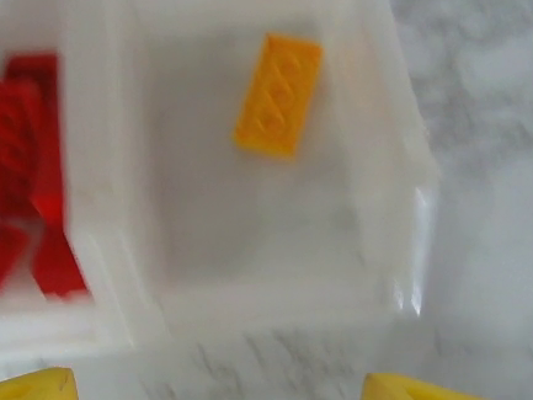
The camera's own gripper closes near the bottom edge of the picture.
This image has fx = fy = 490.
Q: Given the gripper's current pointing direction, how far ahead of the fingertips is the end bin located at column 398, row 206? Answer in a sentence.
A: I'd say 9.5 centimetres.
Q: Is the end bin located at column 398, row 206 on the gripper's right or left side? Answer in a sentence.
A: I'd say right.
